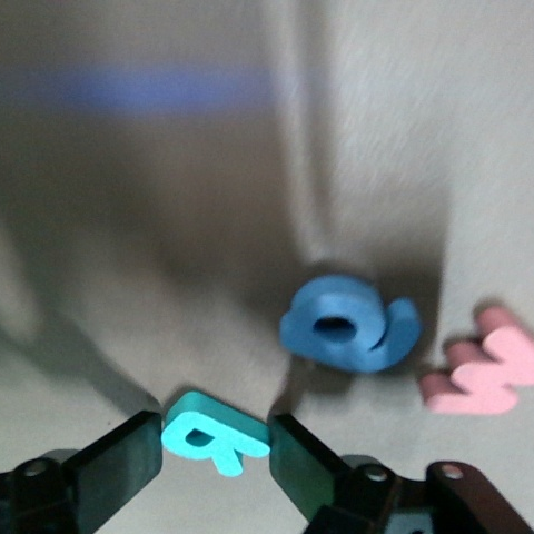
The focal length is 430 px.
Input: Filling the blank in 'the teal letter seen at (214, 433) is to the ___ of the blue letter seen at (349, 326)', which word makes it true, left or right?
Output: Left.
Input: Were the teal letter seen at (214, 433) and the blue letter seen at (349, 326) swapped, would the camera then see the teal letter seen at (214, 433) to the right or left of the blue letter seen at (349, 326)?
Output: Right.
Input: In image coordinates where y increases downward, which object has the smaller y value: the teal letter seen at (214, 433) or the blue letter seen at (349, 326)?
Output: The blue letter.
